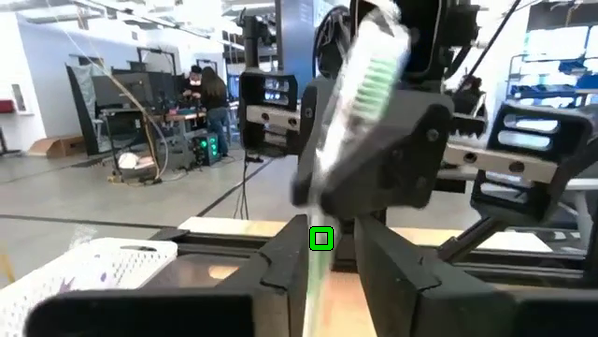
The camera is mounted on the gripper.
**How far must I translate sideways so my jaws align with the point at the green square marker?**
Left 0.002 m.

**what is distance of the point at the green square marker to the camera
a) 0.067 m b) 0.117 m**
b

